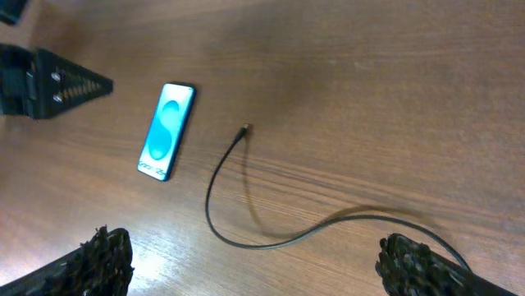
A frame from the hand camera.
Operator: How much length does the phone have (millimeters)?
Robot: Approximately 161 mm
Operator: How far from the camera would you say the phone is (millimeters)?
Robot: Approximately 444 mm
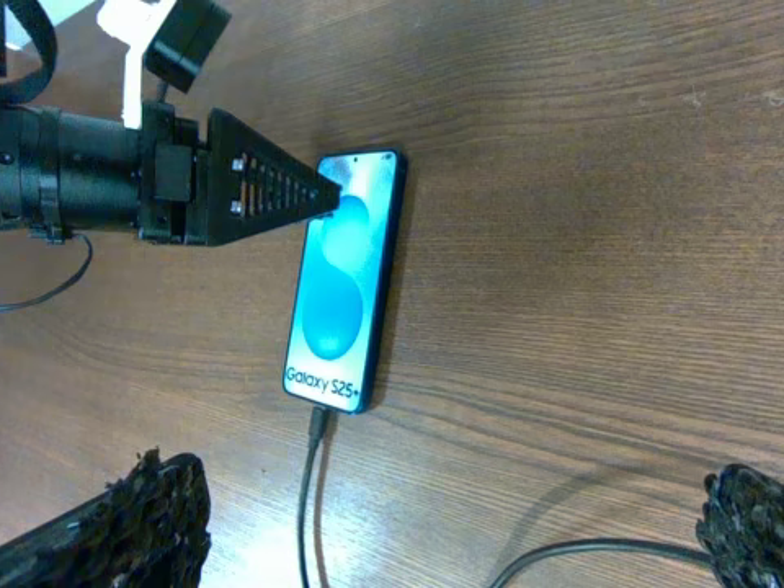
Operator: How far from the camera would you say the phone is (millimeters)?
Robot: Approximately 328 mm
